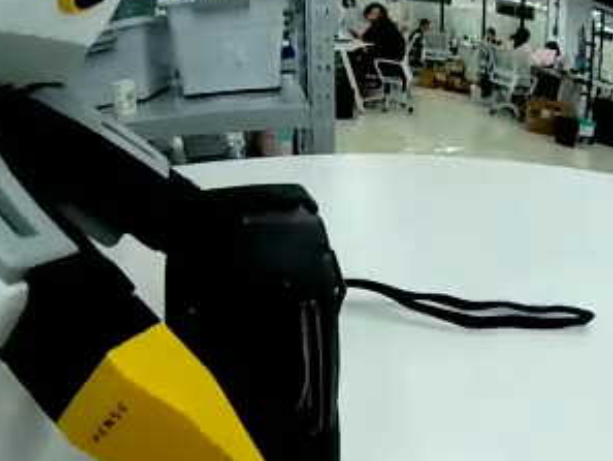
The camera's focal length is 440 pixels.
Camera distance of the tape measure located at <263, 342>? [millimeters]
It's about 98 mm away.
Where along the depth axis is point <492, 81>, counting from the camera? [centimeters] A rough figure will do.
482 cm, roughly.
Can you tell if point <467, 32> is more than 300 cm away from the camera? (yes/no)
yes
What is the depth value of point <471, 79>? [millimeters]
Roughly 5291 mm from the viewpoint.
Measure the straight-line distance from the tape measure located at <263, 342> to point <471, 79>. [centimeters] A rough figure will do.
~601 cm
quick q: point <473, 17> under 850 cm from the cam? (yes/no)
yes
